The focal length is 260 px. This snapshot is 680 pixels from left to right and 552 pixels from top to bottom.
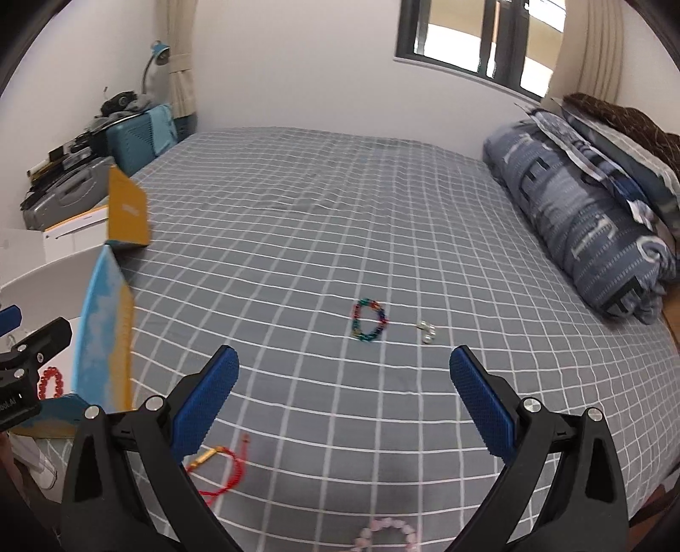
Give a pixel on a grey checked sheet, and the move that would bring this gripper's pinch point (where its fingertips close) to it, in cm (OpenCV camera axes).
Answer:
(297, 203), offset (-12.5, -22.0, 50.4)

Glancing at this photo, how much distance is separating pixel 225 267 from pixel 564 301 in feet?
2.315

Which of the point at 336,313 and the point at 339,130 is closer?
the point at 336,313

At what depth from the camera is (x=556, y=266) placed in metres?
0.558

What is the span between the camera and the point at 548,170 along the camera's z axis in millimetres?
567

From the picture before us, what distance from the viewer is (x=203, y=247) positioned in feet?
1.500

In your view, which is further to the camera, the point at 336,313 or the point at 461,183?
the point at 461,183

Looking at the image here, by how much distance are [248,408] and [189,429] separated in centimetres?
21.7

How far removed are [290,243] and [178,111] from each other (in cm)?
105.7

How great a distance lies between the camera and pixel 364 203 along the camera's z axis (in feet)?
2.191

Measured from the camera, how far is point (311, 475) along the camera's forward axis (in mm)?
201

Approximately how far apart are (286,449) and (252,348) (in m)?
0.136

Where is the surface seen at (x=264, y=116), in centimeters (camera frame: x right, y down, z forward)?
(-38.3, -74.5, 100.6)

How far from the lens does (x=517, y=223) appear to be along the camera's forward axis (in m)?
0.707

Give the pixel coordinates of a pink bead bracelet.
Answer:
(384, 535)

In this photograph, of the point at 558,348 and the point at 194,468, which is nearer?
the point at 194,468

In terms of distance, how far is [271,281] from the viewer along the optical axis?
40.8 centimetres

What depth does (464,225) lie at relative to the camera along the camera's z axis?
2.120 ft

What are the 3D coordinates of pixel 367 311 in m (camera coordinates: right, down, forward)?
(0.030, 0.051, 0.381)

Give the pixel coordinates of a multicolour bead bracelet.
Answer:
(368, 319)
